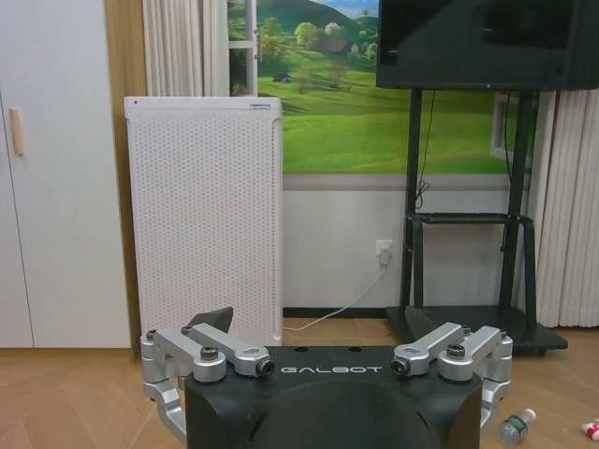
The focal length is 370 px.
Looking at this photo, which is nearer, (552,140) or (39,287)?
(39,287)

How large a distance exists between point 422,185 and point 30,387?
188.3cm

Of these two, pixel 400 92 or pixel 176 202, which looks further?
pixel 400 92

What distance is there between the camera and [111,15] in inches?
51.41

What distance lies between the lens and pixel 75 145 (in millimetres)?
1335

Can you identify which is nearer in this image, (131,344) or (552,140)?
(131,344)

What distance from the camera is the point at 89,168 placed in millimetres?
1352

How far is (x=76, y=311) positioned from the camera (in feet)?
4.82

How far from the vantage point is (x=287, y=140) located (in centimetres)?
181.6

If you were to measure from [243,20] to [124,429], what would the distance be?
1.73m

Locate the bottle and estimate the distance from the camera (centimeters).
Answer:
[517, 426], 113.0 centimeters

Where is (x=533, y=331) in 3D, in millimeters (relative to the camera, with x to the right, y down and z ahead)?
(1048, 456, 1661)

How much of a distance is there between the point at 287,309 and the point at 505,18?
1648 mm

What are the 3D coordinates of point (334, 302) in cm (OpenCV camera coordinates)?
(17.9, 38.5, 198.7)

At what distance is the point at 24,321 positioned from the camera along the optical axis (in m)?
1.48

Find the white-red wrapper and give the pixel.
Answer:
[591,429]

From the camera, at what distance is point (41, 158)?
1.35 m

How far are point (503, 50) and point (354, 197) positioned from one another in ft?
2.91

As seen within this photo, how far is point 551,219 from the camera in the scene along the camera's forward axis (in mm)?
1750
